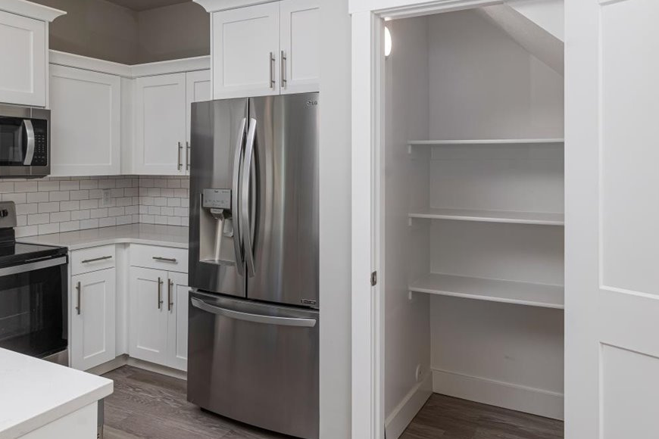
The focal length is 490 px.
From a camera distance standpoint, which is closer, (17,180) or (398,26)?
(398,26)

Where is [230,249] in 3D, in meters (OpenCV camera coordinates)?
(-0.52, 0.16, 2.70)

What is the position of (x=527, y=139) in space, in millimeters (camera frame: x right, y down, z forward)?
(1004, -405, 2425)

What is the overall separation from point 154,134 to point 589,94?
309 cm

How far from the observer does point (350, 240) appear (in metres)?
2.14

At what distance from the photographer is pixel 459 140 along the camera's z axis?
2.82 meters

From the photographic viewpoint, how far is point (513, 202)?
286 centimetres

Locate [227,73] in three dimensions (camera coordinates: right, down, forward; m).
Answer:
(-0.56, -0.82, 2.77)

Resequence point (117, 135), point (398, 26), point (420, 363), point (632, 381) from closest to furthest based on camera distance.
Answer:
point (632, 381) → point (398, 26) → point (420, 363) → point (117, 135)

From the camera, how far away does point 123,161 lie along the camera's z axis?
381 cm

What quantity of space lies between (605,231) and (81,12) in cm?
395

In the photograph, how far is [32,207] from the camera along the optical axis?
354 centimetres

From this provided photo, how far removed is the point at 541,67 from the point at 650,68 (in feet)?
4.80

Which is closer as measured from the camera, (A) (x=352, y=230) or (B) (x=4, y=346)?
(A) (x=352, y=230)

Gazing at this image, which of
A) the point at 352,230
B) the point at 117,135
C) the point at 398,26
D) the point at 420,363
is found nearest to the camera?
the point at 352,230

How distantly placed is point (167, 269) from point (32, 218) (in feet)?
3.45

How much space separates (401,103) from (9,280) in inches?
93.5

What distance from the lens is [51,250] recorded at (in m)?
3.06

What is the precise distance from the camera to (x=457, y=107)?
301cm

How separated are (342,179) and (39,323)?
2.11 m

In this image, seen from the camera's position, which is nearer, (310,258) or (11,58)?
(310,258)

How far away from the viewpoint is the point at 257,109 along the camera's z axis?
8.17ft

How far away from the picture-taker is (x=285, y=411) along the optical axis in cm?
255
